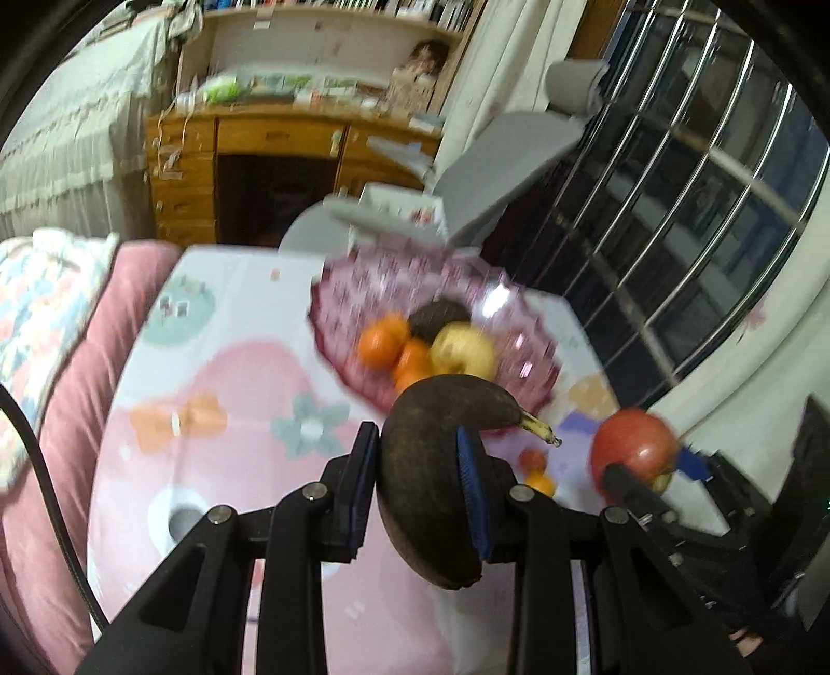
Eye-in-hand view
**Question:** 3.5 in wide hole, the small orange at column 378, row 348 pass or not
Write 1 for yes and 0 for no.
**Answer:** 1

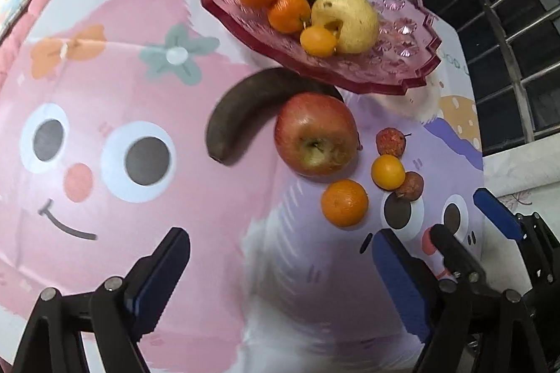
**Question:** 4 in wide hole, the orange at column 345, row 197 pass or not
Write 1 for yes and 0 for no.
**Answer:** 1

